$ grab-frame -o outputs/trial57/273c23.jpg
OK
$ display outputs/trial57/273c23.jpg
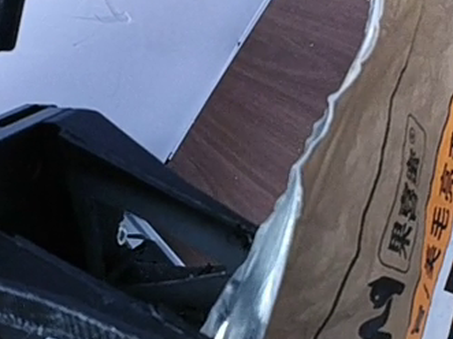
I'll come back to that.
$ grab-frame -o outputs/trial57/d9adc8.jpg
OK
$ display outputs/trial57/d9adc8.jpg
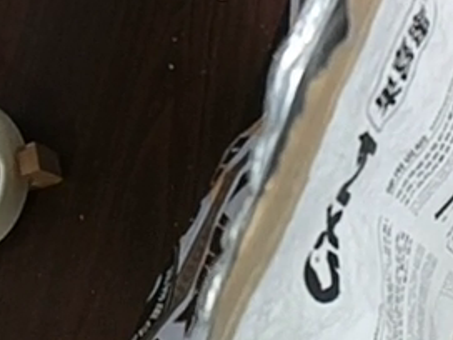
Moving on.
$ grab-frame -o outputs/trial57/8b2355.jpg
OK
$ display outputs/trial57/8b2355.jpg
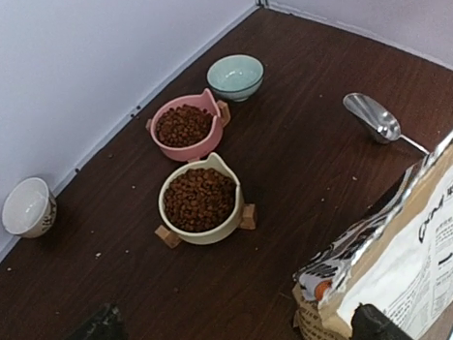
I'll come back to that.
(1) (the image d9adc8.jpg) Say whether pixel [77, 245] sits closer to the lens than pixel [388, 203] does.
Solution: no
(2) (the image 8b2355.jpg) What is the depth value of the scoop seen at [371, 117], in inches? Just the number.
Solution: 20.0
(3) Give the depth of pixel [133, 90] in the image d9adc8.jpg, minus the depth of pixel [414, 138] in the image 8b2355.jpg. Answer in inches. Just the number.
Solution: -4.4
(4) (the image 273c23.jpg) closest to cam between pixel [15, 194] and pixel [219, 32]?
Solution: pixel [15, 194]
